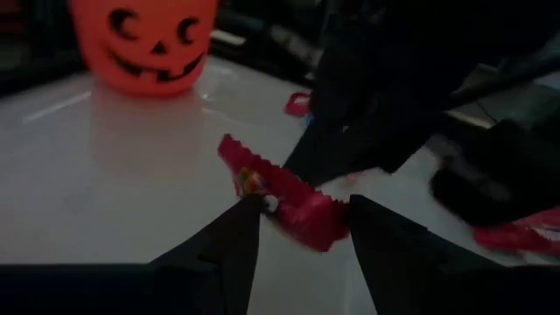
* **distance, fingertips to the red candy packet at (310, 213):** 3 millimeters
